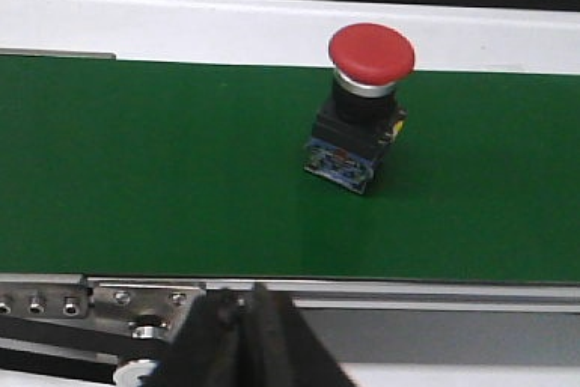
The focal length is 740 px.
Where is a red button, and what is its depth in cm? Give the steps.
Position in the image: (371, 54)
Edges: (329, 54), (413, 54)
Apparent size = 413 − 329 = 84 px
Real size ≈ 3.6 cm
Depth = focal length × real size / apparent size = 740 × 3.6 / 84 = 31.7 cm
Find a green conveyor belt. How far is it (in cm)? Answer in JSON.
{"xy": [86, 167], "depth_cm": 36.2}
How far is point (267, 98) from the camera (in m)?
0.41
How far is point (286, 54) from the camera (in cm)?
54.8
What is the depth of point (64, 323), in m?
0.33
